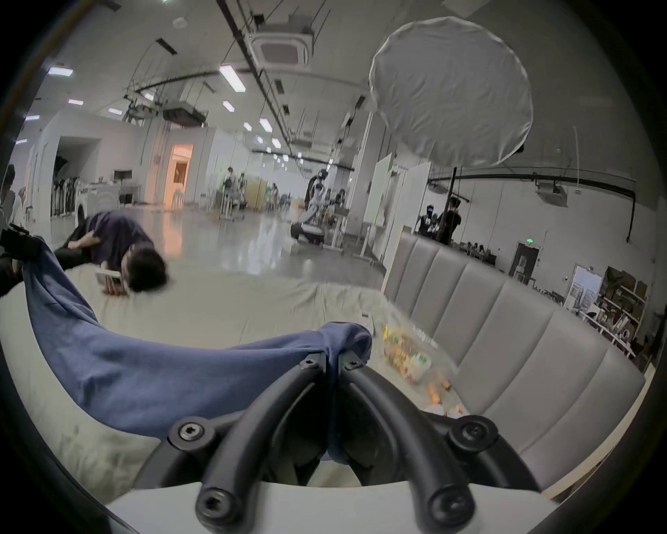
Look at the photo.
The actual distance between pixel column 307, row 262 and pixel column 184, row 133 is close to 7.10 m.
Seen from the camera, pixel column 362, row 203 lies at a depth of 5.60 m.
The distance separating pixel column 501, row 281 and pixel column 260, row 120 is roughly 8.13 m.
